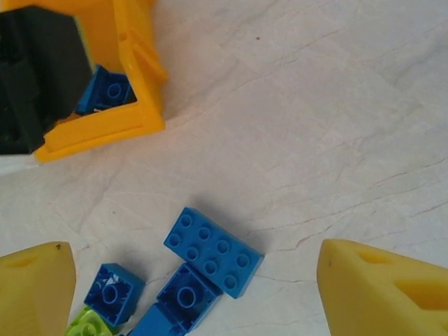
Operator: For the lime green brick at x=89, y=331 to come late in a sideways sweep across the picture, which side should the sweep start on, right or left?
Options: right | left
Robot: right
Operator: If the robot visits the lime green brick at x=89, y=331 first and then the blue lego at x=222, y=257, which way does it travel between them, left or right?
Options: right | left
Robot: right
